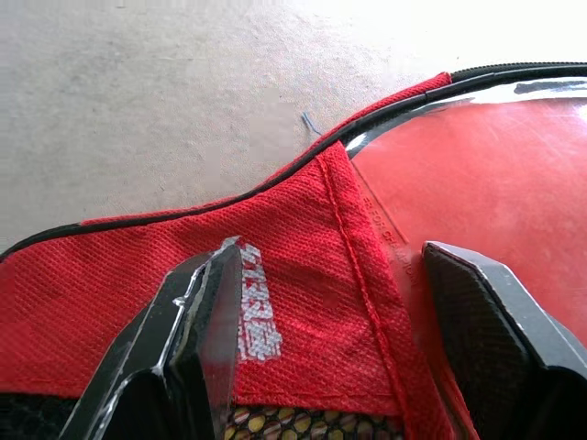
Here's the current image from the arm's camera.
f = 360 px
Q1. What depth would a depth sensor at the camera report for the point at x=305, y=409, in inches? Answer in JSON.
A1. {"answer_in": 3.4}

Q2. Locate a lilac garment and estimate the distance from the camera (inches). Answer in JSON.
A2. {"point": null, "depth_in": null}

